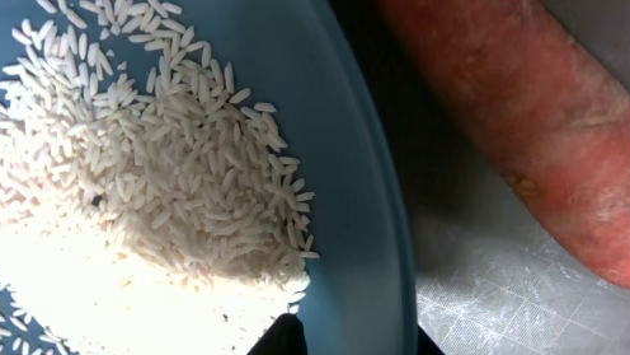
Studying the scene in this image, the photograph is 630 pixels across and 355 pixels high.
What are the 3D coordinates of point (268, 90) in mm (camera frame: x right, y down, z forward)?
(-11, -21, 101)

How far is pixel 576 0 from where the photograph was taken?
0.288 feet

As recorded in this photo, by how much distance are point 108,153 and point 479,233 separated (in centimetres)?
9.9

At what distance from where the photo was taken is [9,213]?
12.4 centimetres

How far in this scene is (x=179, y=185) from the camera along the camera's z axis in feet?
0.359

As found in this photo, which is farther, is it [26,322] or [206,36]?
[26,322]

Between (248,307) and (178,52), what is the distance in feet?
0.228

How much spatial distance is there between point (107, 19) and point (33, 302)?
0.093 metres

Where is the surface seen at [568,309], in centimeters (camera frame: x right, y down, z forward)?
(6.8, 3.5, 10.4)

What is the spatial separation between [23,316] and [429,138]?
0.465ft

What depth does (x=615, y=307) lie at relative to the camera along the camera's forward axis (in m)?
0.101

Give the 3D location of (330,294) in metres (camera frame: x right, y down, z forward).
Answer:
(0.004, 0.030, 0.106)

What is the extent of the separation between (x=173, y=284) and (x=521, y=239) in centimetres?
9.5

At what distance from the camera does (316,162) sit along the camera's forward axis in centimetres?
10.0

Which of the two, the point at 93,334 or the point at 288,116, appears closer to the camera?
the point at 288,116

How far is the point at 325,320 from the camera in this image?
108mm

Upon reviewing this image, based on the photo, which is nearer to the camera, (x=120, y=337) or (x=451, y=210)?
(x=451, y=210)

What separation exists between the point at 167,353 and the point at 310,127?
3.37 inches

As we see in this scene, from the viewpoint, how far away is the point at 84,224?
0.386 ft

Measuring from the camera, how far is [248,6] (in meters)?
0.094

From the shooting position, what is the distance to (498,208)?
0.335 ft
